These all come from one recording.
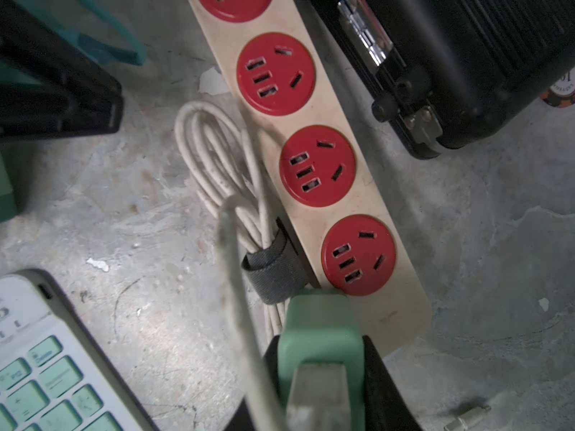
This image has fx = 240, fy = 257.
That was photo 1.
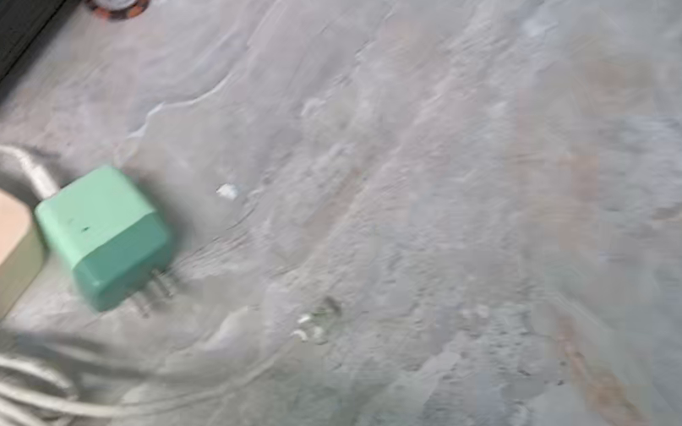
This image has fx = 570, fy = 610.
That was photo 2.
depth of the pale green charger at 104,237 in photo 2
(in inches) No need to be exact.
8 inches
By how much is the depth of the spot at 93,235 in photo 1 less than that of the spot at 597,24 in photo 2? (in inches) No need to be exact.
11 inches
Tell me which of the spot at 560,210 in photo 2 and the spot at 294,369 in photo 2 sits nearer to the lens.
the spot at 294,369 in photo 2
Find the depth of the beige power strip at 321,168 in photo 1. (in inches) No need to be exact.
4 inches
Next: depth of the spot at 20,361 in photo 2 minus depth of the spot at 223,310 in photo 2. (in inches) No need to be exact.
-2 inches
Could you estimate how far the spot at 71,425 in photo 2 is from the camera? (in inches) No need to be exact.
8 inches
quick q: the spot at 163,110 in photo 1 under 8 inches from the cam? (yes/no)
yes
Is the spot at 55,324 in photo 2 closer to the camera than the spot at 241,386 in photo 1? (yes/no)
no
